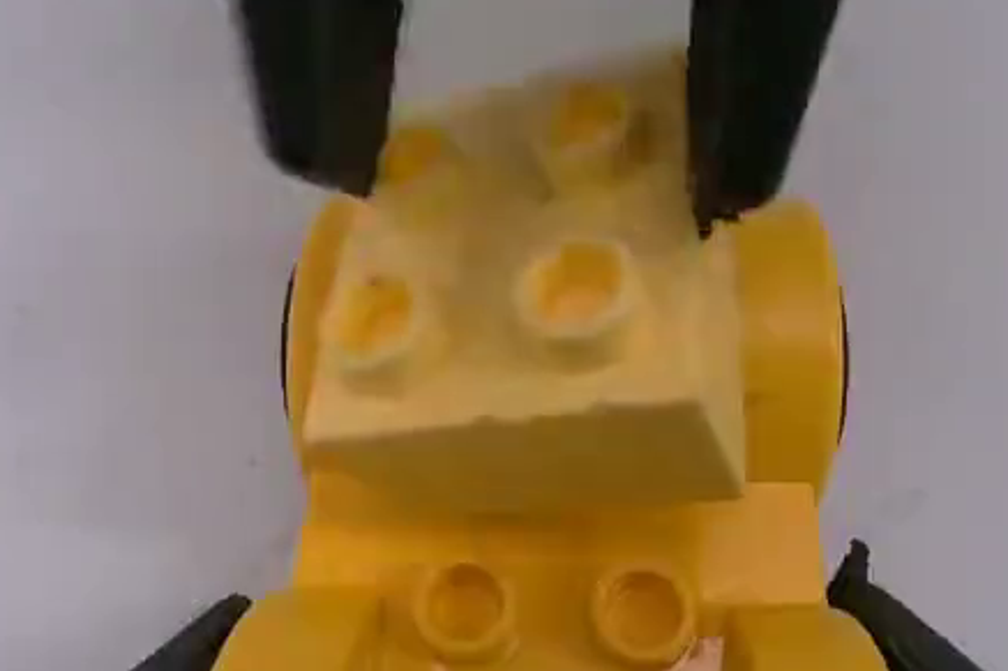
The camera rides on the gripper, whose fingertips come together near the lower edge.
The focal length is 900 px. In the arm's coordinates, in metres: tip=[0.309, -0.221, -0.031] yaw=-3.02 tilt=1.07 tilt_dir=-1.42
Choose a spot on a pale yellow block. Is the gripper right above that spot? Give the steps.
Pale yellow block: at (524, 328)
Spot straight below the gripper: (548, 639)
Gap right in the image ~ 0.001 m
Gap up in the image ~ 0.011 m
Image right, in the arm's axes = (cos(yaw), sin(yaw)) = (cos(-3.02), sin(-3.02)) = (-0.993, -0.121)
Image up, in the arm's axes = (-sin(yaw), cos(yaw)) = (0.121, -0.993)
Move = gap right * image right + gap up * image up = 0.001 * (-0.993, -0.121) + 0.011 * (0.121, -0.993) = (0.000, -0.011) m
Target = tip + move = (0.309, -0.221) + (0.000, -0.011) = (0.309, -0.232) m
Distance to move = sqrt(0.000**2 + (-0.011)**2) = 0.011 m
Lined up (within 0.02 m)? 0.011 < 0.02, so yes
